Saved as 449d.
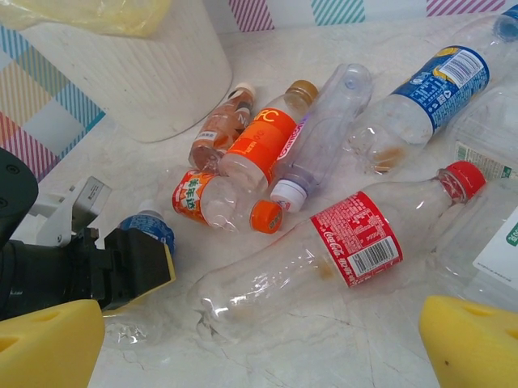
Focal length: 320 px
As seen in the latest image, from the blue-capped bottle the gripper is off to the left.
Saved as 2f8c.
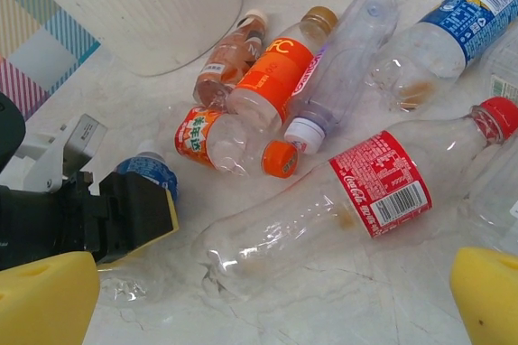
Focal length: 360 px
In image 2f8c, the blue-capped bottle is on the right.
